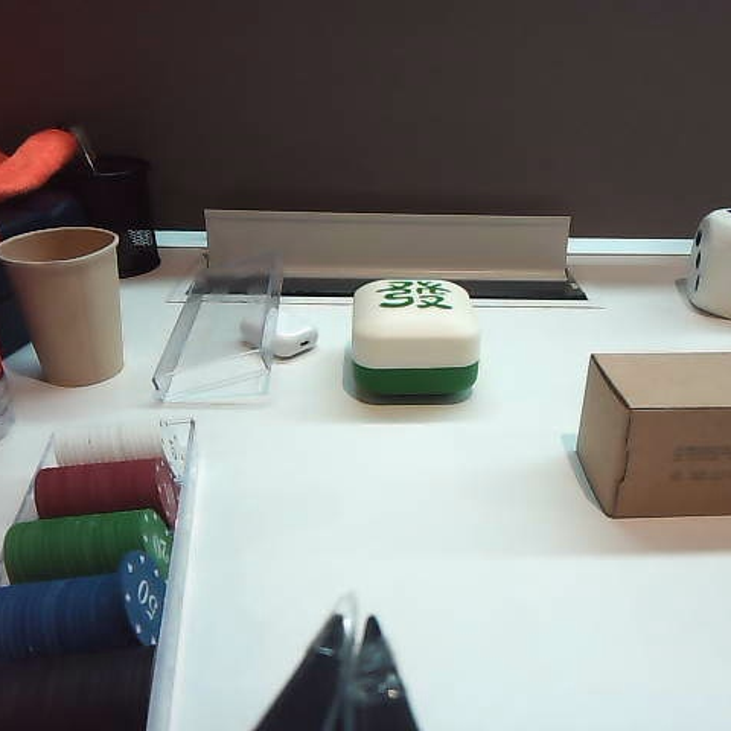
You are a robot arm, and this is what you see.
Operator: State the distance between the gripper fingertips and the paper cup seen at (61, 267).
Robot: 41.3 centimetres
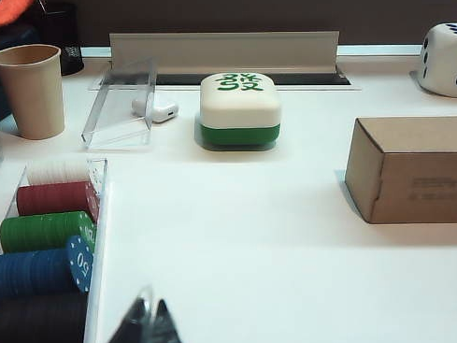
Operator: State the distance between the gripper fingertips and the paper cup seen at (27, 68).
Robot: 40.4 centimetres
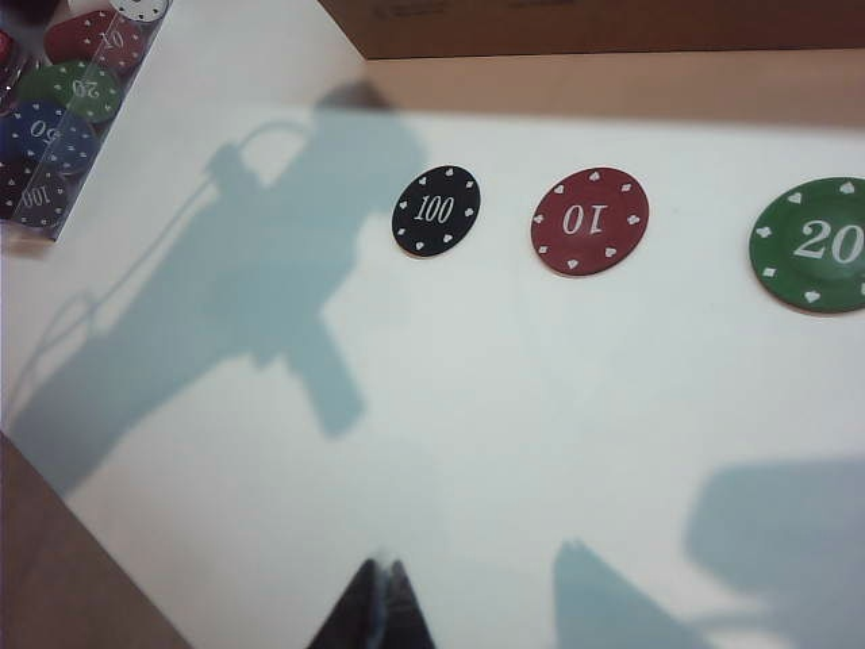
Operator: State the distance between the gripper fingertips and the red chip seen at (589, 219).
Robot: 14.0 centimetres
